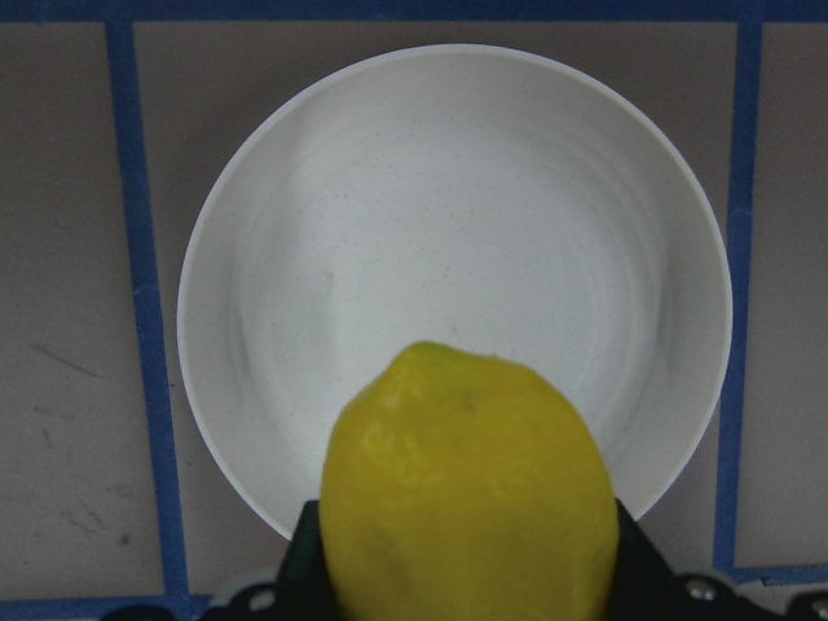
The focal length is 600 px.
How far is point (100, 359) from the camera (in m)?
0.23
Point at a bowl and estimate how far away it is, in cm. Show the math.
Pixel: (467, 197)
Opposite edges: (179, 302), (727, 269)
Apparent size = sqrt((727 - 179)^2 + (302 - 269)^2) = 549 px
Real size ≈ 19.2 cm
Depth = focal length * real size / apparent size = 600 * 19.2 / 549 = 21.0 cm
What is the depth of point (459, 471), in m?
0.11
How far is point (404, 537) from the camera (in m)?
0.11
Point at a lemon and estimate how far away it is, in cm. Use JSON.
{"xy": [467, 501], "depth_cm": 10.4}
